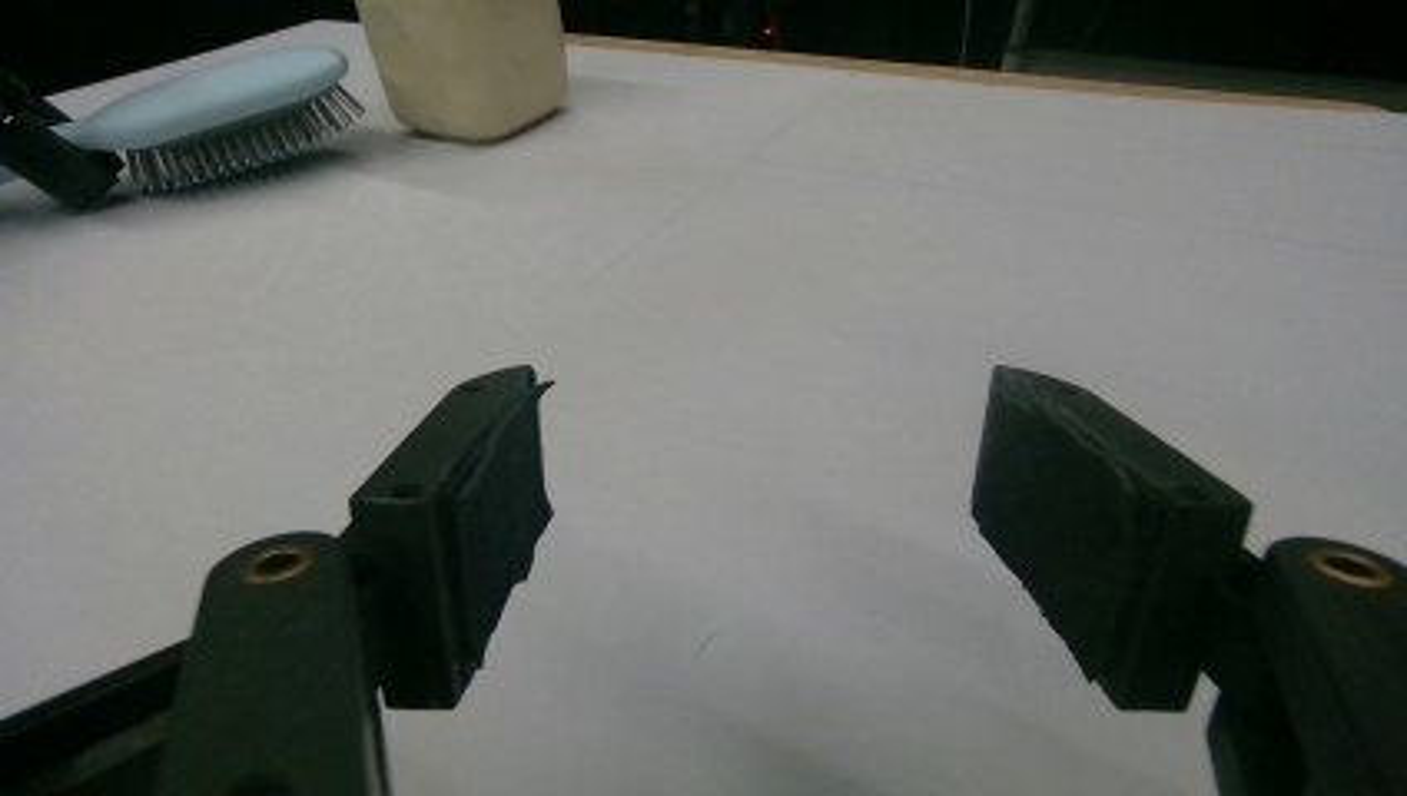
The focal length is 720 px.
Before I do anything, I need to know how wide the hairbrush at (214, 107) is. It's about 4.7cm across.
Depth estimate for the hairbrush at (214, 107), please. That's 32.5cm.
